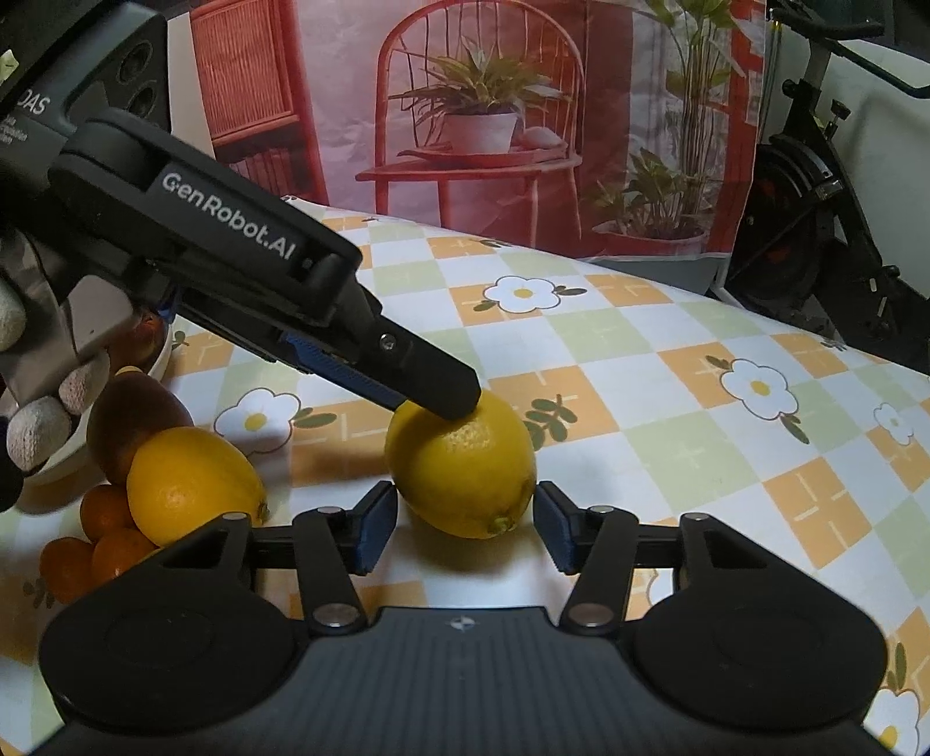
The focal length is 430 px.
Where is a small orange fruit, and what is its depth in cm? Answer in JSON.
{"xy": [104, 505], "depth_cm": 14.1}
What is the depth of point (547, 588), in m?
0.150
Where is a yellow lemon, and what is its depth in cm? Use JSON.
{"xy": [466, 476], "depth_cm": 12.7}
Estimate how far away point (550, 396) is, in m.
0.230
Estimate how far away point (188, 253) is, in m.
0.073
